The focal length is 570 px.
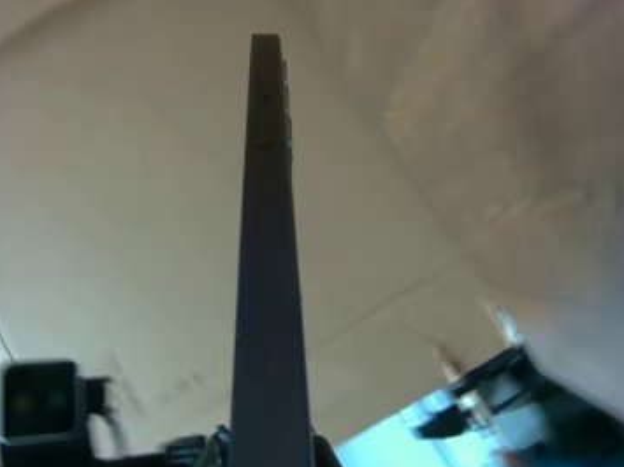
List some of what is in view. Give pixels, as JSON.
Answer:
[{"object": "phone", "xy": [264, 274]}]

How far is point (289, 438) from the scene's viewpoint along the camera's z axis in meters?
0.06

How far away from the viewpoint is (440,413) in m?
1.41

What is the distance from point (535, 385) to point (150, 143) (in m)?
3.36

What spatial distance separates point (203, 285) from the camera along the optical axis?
869 millimetres

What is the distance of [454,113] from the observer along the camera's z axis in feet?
1.72

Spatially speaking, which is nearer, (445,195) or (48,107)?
(445,195)

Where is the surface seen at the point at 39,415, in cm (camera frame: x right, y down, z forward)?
(-14.9, 9.9, 30.0)

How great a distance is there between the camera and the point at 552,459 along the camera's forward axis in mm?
3351

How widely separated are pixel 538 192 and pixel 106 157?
0.66 metres

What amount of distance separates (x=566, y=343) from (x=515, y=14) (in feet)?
1.36

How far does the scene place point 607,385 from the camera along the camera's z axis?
1.928 ft

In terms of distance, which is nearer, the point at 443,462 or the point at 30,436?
the point at 30,436

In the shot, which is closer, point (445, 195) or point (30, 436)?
point (30, 436)

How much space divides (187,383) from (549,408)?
3273 millimetres

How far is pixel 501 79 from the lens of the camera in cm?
40.2

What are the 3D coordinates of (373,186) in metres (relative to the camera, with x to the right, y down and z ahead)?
(0.091, -0.069, 0.863)

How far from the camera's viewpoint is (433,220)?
85.8 cm
